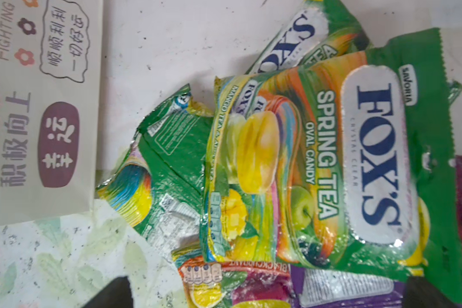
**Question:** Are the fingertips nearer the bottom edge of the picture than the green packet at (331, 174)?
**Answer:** yes

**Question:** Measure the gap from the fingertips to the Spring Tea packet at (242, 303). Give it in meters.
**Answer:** 0.13 metres

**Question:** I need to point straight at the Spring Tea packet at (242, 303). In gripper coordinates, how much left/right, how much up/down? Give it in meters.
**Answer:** 0.02 metres to the left / 0.11 metres down

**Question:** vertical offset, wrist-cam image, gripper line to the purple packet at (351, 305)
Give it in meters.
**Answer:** 0.08 metres down

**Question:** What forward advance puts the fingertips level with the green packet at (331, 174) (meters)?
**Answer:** 0.08 metres

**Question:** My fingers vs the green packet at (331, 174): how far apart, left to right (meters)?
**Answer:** 0.04 metres to the right

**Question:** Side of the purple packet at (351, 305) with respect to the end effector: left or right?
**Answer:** right

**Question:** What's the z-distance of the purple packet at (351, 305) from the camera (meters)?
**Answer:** 0.18 metres

